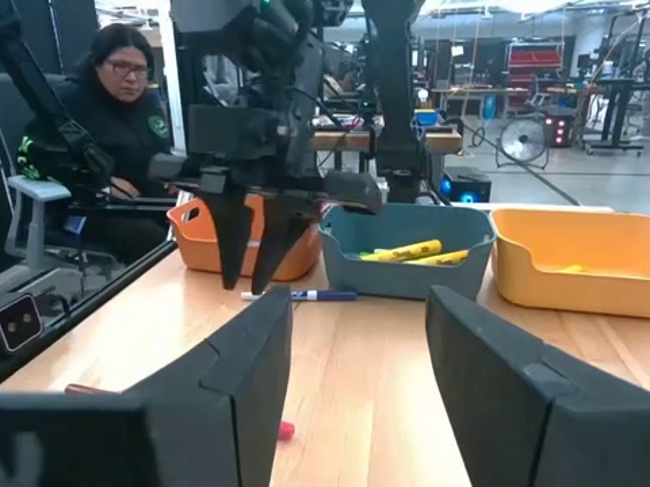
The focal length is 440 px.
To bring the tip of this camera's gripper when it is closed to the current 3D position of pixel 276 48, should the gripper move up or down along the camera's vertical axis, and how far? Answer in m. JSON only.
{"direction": "up", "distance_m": 0.154}

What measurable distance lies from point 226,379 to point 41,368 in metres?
0.438

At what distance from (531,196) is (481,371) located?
3315mm

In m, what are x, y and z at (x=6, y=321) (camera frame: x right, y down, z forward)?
(-0.292, 0.071, 0.394)

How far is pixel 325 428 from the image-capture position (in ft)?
1.116

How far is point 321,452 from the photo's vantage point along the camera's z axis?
31.8 cm

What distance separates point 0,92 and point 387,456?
1.308 metres

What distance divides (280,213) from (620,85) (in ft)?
14.816

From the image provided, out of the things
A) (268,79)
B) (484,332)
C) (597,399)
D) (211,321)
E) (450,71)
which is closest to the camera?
(597,399)

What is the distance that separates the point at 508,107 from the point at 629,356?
3792 millimetres

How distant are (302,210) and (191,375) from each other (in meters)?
0.266

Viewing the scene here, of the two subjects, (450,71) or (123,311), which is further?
(450,71)

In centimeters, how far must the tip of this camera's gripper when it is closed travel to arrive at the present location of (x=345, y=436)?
25.8

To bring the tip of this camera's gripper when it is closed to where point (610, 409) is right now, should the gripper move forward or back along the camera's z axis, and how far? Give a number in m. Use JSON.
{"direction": "back", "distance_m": 0.055}

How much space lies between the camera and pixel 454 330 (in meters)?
0.088

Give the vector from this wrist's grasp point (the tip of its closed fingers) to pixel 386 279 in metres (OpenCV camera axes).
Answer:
(0.062, 0.023, 0.405)

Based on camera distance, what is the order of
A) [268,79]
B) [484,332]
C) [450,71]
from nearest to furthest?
[484,332] < [268,79] < [450,71]

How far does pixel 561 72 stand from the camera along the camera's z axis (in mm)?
3761

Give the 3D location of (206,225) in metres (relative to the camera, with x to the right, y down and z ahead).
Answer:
(-0.180, -0.028, 0.666)

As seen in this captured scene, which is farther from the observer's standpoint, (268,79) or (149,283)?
(149,283)

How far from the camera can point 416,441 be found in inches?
12.84

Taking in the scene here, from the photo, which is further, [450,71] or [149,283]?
[450,71]

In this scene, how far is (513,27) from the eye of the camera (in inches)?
143.94

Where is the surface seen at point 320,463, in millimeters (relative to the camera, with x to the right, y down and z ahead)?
(-4, 156, 309)

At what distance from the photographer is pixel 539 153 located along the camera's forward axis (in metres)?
3.801

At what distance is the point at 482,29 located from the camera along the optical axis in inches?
140.62

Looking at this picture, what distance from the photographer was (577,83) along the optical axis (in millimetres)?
3784
